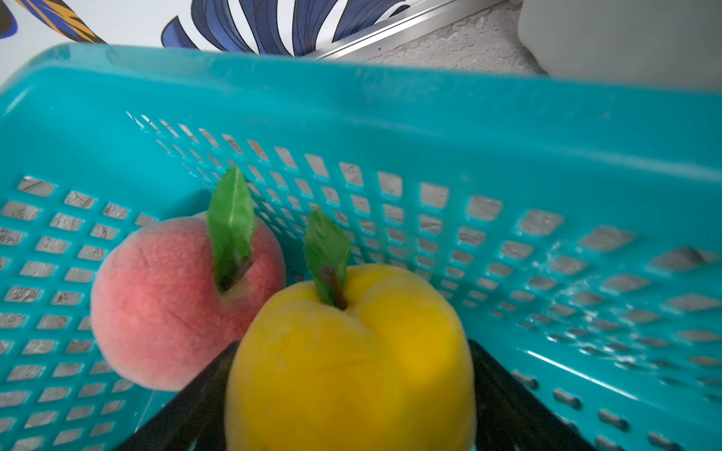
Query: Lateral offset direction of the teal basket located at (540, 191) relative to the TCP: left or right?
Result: Right
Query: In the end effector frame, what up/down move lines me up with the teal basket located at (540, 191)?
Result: Up by 0.071 m
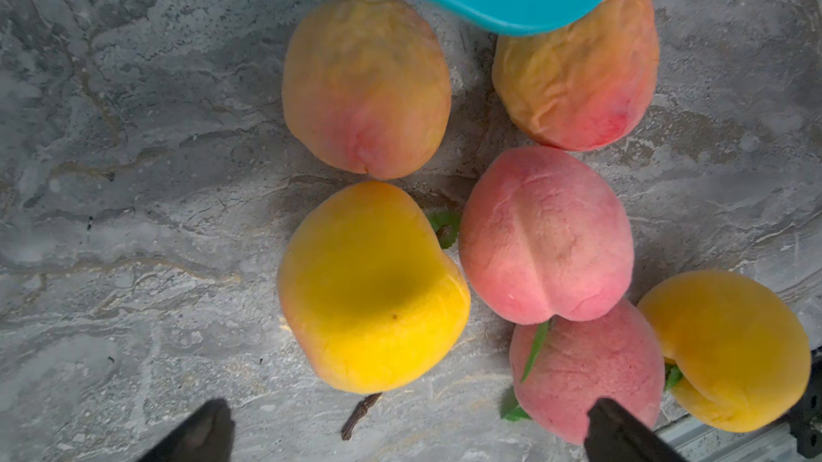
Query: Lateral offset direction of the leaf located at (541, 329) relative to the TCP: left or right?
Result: Right
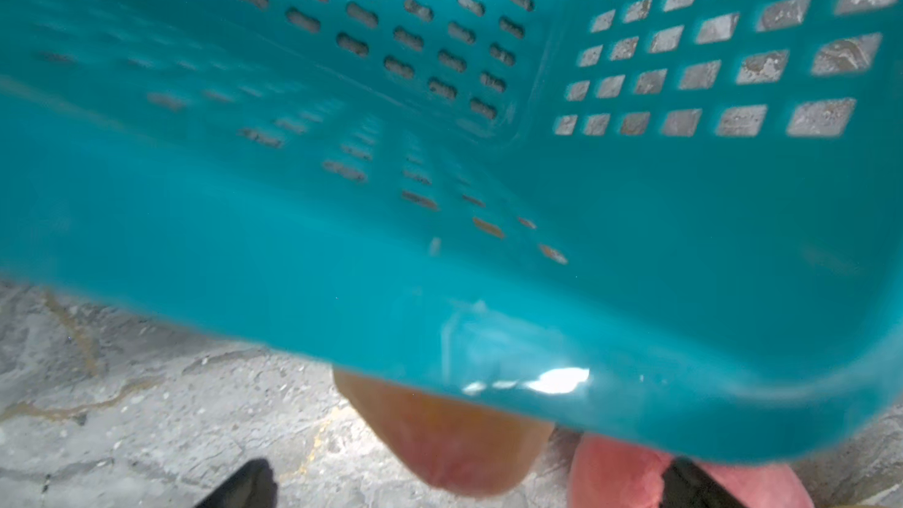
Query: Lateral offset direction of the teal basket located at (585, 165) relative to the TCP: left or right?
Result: Right
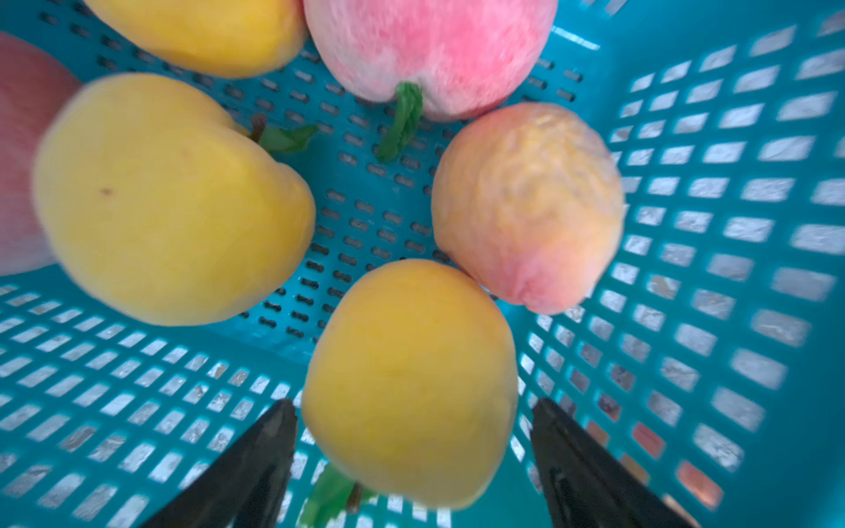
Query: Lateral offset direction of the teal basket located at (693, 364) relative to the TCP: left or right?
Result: Right
